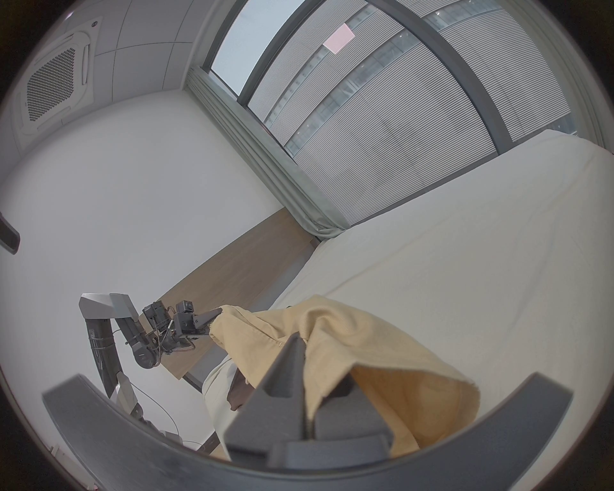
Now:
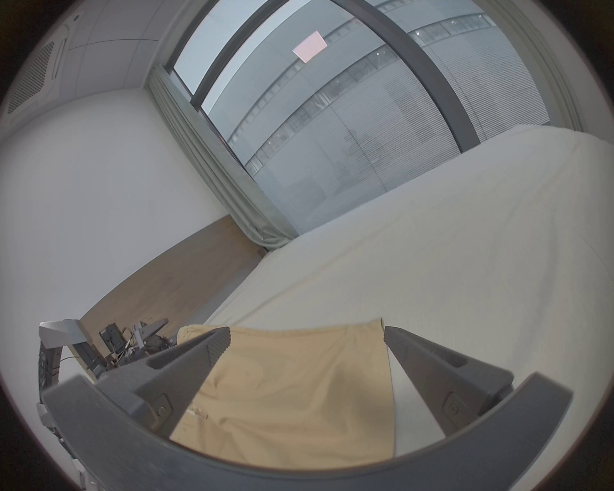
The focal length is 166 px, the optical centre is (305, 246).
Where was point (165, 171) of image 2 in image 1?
[221, 168]
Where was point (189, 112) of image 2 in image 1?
[239, 112]
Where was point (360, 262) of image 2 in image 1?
[426, 249]
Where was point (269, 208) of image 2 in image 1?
[324, 201]
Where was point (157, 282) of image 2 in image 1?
[227, 269]
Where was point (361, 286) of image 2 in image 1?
[432, 265]
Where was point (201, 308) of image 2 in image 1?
[267, 292]
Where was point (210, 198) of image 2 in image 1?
[265, 192]
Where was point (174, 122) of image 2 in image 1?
[223, 122]
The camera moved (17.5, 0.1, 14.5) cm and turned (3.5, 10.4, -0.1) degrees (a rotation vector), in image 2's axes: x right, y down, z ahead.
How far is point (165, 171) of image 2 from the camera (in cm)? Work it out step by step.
Match in image 1: (221, 168)
Lens distortion: too large to triangulate
Depth by eye ≈ 101.6 cm
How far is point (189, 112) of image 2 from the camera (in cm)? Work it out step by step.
Match in image 1: (239, 112)
Lens distortion: too large to triangulate
Depth by eye ≈ 96.2 cm
